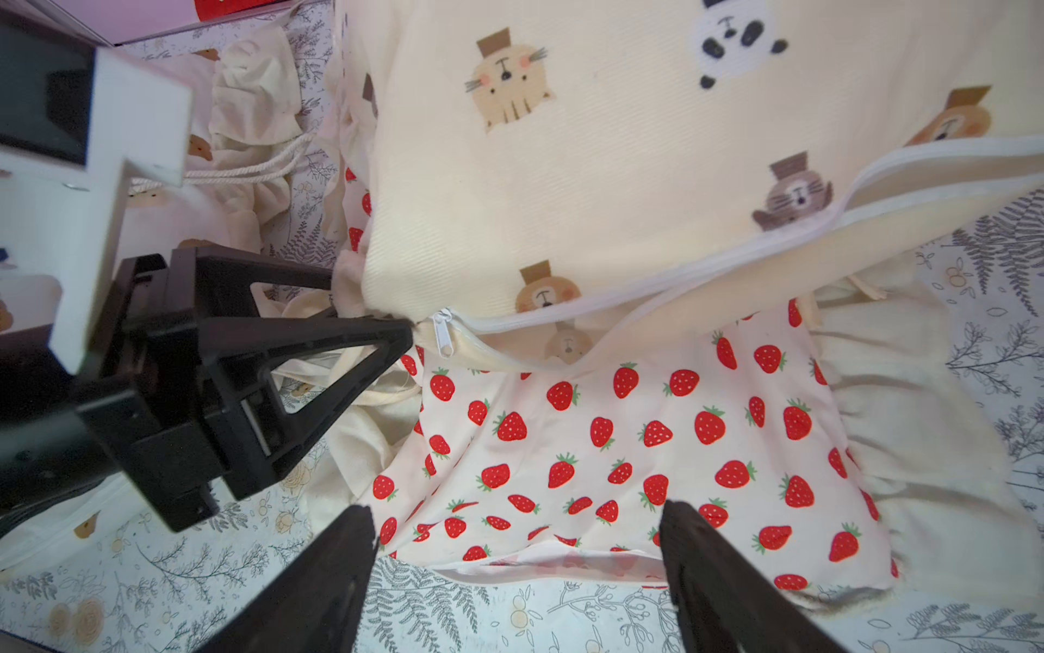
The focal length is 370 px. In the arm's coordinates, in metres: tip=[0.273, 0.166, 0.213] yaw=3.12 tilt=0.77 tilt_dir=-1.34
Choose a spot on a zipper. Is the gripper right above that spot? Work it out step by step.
Zipper: at (734, 254)
Where the gripper would land: (566, 477)
Offset right in the picture ≈ 0.072 m
Offset up in the picture ≈ 0.083 m
Picture right, in the arm's axes = (cos(yaw), sin(yaw)) = (cos(3.12), sin(3.12)) = (-1.000, 0.022)
Picture up, in the arm's axes = (-sin(yaw), cos(yaw)) = (-0.022, -1.000)
Move = offset right * picture right + offset up * picture up = 0.072 * (-1.000, 0.022) + 0.083 * (-0.022, -1.000) = (-0.074, -0.081) m
New position = tip + move = (0.273, 0.166) + (-0.074, -0.081) = (0.199, 0.085) m
Distance to move = sqrt((-0.074)^2 + (-0.081)^2) = 0.110 m
Lined up (within 0.02 m)? 0.110 >= 0.02, so no
